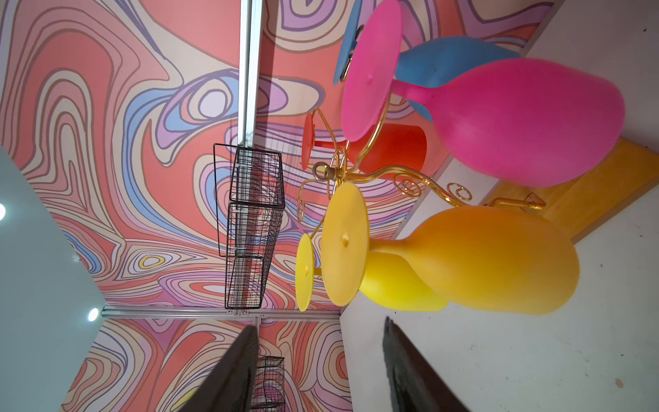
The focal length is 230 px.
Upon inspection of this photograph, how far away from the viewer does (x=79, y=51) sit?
1.246 feet

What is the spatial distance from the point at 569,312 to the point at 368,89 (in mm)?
383

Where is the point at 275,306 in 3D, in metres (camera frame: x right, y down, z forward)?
(-0.182, 0.423, 1.033)

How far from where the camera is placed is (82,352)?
786 millimetres

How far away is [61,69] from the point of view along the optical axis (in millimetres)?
395

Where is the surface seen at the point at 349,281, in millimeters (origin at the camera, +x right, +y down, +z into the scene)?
(20, 42, 137)

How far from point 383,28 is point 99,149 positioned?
2.059ft

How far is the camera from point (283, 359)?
90.8cm

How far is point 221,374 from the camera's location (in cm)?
6.8

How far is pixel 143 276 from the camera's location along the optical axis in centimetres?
81.2

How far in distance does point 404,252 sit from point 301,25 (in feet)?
1.239

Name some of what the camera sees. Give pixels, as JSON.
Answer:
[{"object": "orange-yellow glass", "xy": [492, 260]}]

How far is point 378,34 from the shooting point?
13.7 cm

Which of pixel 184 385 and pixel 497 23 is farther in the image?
pixel 184 385

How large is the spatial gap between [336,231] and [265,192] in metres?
0.464

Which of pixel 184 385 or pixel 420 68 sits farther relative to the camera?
pixel 184 385

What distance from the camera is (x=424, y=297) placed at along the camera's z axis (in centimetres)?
25.4

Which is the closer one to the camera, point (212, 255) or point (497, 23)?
point (497, 23)
